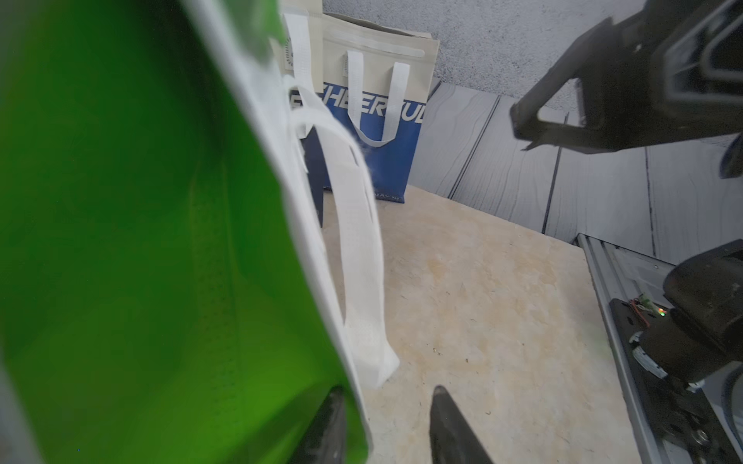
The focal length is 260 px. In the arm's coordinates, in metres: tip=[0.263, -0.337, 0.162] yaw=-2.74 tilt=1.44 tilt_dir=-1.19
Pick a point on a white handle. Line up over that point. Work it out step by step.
White handle: pixel (401, 71)
Where the gripper would land: below the image
Error right in the image ≈ 0.025 m
Error up in the image ≈ 0.435 m
Image right, in the arm's axes = (cos(yaw), sin(yaw)) = (cos(-2.74), sin(-2.74)) = (-0.920, -0.391)
Image up, in the arm's axes = (-sin(yaw), cos(yaw)) = (0.391, -0.920)
Move = error right × image right + error up × image up = 0.025 × (-0.920, -0.391) + 0.435 × (0.391, -0.920) = (0.147, -0.410) m
Goal = tip + move = (0.263, -0.337) + (0.147, -0.410) = (0.410, -0.747) m
Length of the move = √(0.147² + (-0.410)²) = 0.436 m
Lined up before moving (within 0.02 m)? 0.436 ≥ 0.02, so no
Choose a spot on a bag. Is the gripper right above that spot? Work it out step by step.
Bag: pixel (377, 63)
Where the gripper would land: below the image
Error right in the image ≈ -0.012 m
Error up in the image ≈ 0.440 m
Image right, in the arm's axes = (cos(yaw), sin(yaw)) = (cos(-2.74), sin(-2.74)) = (-0.920, -0.391)
Image up, in the arm's axes = (-sin(yaw), cos(yaw)) = (0.391, -0.920)
Move = error right × image right + error up × image up = -0.012 × (-0.920, -0.391) + 0.440 × (0.391, -0.920) = (0.183, -0.400) m
Goal = tip + move = (0.263, -0.337) + (0.183, -0.400) = (0.446, -0.737) m
Length of the move = √(0.183² + (-0.400)²) = 0.440 m
Lined up (within 0.02 m)? 0.440 ≥ 0.02, so no
